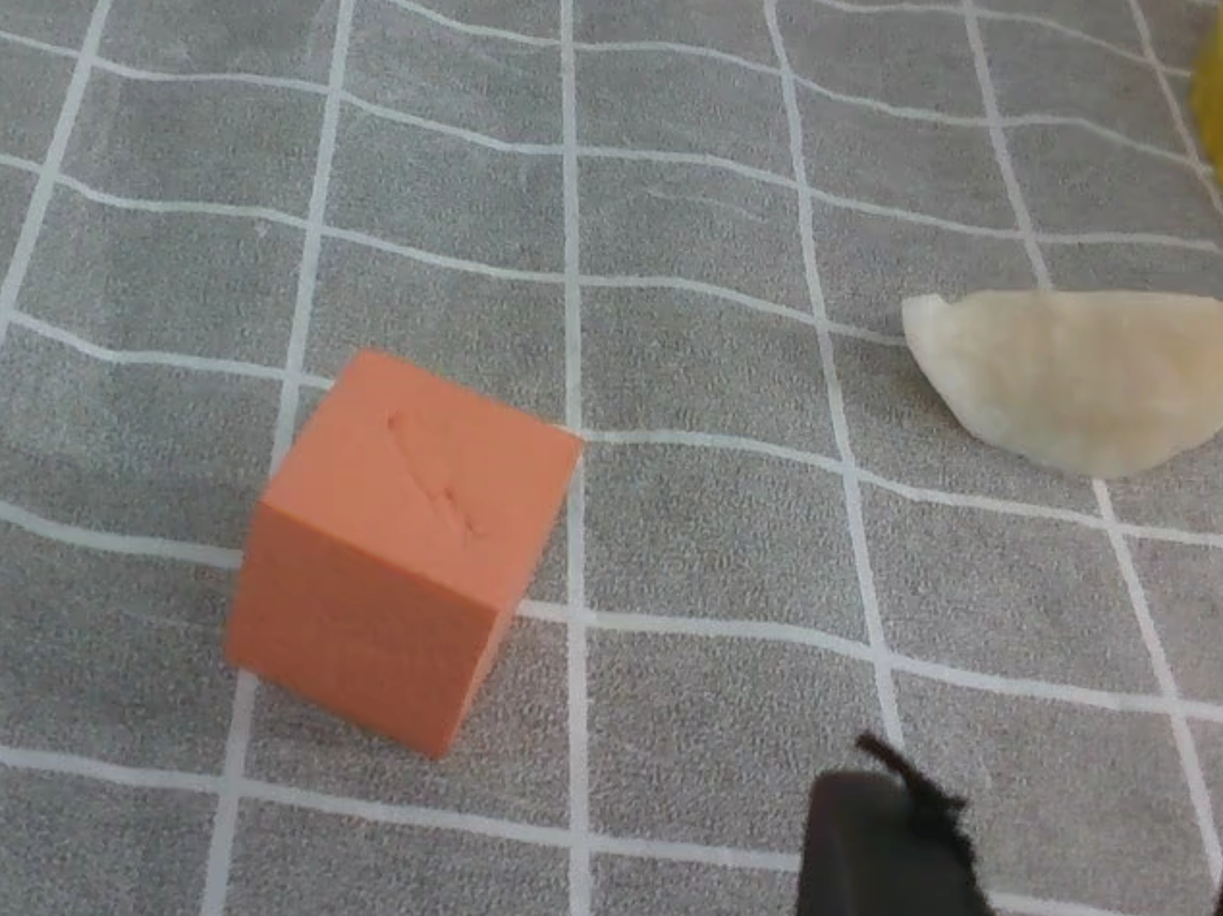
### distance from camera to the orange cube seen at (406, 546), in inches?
About 8.7 inches

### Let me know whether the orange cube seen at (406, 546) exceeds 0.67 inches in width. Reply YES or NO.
YES

